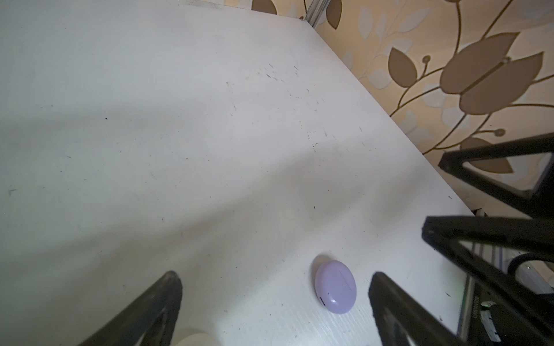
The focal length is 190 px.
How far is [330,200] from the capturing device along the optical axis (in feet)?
0.956

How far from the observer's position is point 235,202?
22.6 centimetres

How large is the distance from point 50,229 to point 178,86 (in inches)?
7.91

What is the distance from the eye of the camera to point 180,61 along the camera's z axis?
0.299 meters

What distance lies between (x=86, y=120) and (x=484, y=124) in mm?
739

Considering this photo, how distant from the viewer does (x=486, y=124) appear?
1.493 feet

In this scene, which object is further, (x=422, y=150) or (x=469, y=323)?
(x=422, y=150)

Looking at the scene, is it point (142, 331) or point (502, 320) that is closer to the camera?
point (142, 331)

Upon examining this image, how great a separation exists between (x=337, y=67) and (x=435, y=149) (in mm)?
347

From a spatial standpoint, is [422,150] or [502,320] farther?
[422,150]

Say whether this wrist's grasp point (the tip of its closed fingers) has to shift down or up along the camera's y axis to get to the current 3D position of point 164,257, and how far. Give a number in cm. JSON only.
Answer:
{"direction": "down", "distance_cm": 2.0}

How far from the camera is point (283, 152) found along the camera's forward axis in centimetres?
29.7

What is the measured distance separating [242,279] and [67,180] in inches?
7.00

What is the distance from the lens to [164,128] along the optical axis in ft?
0.764

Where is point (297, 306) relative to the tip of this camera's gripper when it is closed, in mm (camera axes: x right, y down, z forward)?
(22, 79, 106)

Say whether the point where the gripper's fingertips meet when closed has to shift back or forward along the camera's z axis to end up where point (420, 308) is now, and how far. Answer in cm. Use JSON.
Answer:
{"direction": "back", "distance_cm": 2.4}

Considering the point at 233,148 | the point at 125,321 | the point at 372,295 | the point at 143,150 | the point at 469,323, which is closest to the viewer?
the point at 125,321

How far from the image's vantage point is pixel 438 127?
0.521 metres

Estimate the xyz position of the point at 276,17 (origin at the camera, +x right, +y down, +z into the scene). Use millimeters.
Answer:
(0, -404, 537)

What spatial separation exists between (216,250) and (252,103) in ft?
0.727

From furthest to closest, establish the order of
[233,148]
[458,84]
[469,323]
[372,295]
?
[458,84] → [469,323] → [233,148] → [372,295]

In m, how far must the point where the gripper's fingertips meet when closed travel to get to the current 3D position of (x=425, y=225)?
0.092

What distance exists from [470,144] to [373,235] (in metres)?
0.420

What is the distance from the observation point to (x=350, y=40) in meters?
0.612

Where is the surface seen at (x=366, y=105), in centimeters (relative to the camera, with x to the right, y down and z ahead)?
(23.3, -16.4, 50.3)

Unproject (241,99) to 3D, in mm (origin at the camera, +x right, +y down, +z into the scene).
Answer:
(-57, -112, 316)

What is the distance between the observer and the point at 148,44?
28.8cm
